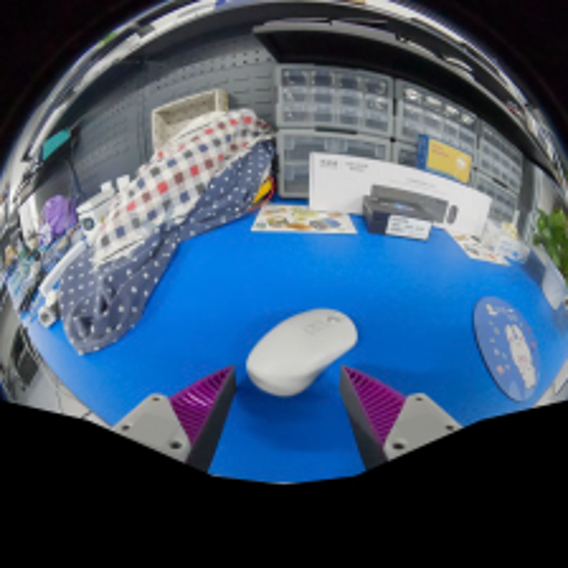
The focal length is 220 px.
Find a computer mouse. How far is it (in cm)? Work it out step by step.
Position in the image: (295, 351)
Opposite edges: (277, 324), (320, 371)
Apparent span = sqrt((320 - 277)^2 + (371 - 324)^2) = 64 px
Real span: about 6.0 cm
Distance = focal length * real span / apparent span = 220 * 6.0 / 64 = 20.6 cm
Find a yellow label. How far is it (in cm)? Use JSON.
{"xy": [445, 158], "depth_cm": 34.7}
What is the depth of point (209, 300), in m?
0.28
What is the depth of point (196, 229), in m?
0.41
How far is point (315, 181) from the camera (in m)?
0.45
